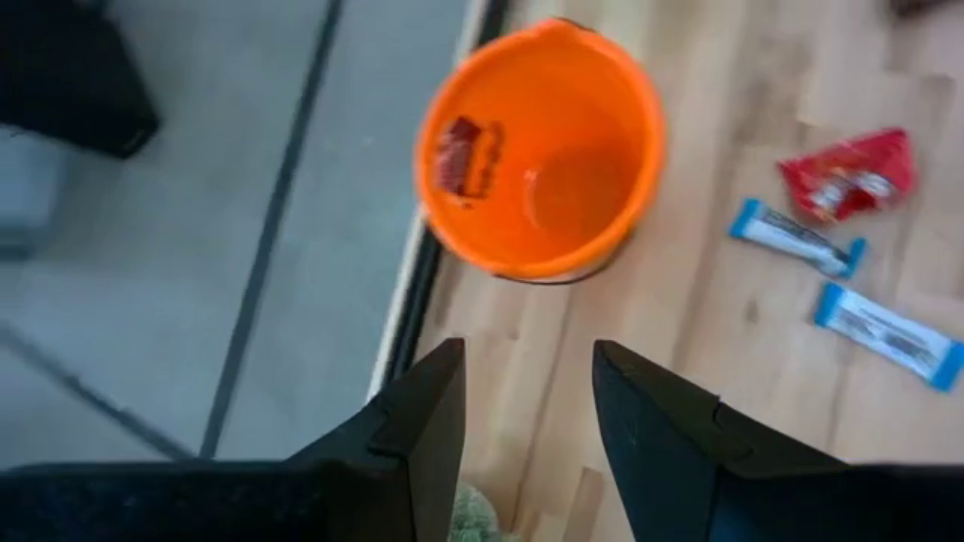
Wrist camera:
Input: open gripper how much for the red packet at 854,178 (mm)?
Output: Around 55 millimetres, I'd say.
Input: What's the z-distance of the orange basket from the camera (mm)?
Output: Estimated at 398 millimetres.
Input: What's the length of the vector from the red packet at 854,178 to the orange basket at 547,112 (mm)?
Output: Around 231 millimetres.
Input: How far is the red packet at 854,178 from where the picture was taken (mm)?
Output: I'd say 349 millimetres.
